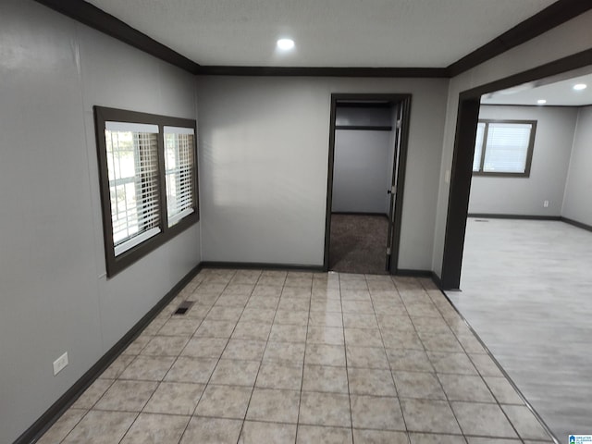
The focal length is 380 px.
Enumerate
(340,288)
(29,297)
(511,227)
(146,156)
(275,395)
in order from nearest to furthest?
1. (29,297)
2. (275,395)
3. (146,156)
4. (340,288)
5. (511,227)

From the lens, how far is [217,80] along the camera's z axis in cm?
454

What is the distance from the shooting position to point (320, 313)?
3.79 metres

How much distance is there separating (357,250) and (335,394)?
137 inches

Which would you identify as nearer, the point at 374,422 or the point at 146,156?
the point at 374,422

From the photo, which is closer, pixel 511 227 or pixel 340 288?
pixel 340 288

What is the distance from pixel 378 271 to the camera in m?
4.99

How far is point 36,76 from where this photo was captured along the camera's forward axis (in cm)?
206

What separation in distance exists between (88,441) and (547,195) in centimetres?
919

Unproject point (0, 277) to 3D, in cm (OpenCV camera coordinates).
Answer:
(-145, 27, 186)

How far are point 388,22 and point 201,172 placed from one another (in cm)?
291

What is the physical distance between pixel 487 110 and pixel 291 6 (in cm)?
713

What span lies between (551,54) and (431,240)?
270 cm

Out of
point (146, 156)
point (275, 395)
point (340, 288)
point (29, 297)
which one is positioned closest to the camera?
point (29, 297)

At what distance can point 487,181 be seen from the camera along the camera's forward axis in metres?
8.34

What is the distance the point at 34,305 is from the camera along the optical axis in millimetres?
2094

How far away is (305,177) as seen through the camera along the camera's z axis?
4.72 metres

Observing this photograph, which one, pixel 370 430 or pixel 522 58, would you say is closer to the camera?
pixel 370 430

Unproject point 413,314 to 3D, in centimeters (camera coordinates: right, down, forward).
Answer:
(117, 92, 380)

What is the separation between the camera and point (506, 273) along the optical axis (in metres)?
5.05

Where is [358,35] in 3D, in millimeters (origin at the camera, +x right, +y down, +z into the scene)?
(491, -1466, 2986)

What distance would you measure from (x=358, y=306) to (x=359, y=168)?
5100 mm

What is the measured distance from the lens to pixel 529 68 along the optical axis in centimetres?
264
